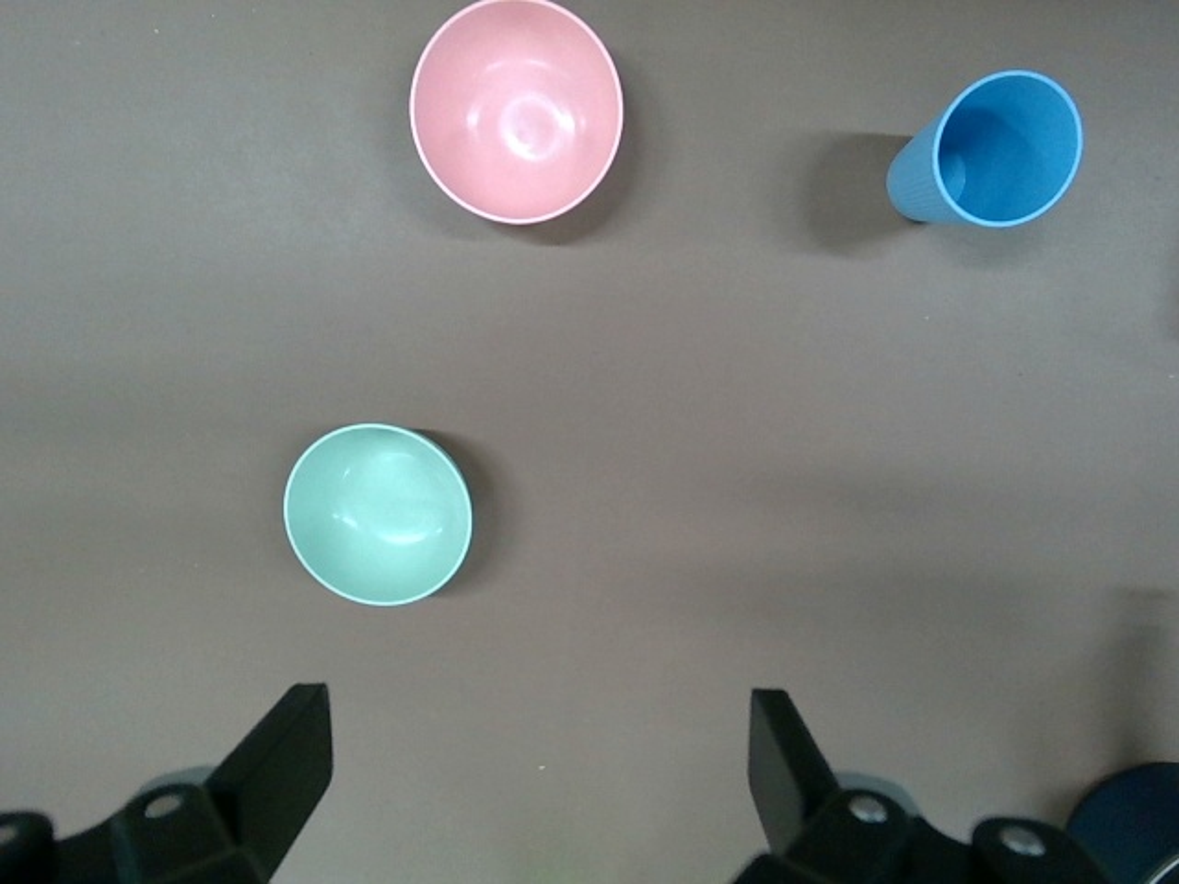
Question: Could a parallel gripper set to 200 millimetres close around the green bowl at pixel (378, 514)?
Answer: Yes

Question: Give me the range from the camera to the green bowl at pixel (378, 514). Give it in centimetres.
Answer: Approx. 55.7 centimetres

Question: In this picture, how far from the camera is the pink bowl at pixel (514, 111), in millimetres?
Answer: Approx. 489 millimetres

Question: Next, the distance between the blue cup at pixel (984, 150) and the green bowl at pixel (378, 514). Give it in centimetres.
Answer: Approx. 50.1 centimetres

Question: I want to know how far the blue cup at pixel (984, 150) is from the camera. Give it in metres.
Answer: Approx. 0.465 metres

